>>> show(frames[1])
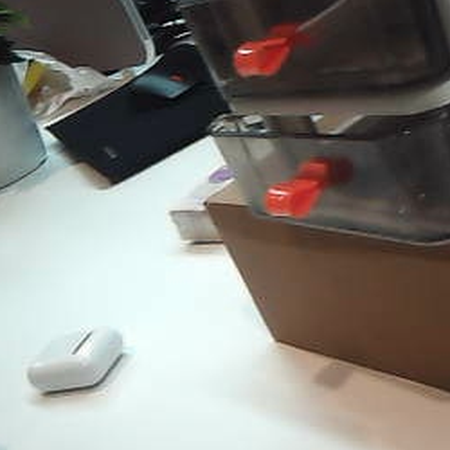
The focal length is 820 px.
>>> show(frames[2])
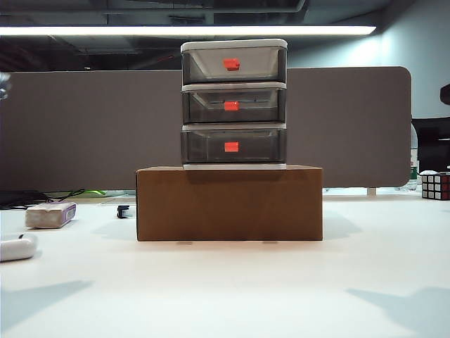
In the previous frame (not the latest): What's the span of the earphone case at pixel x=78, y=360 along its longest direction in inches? about 2.3 inches
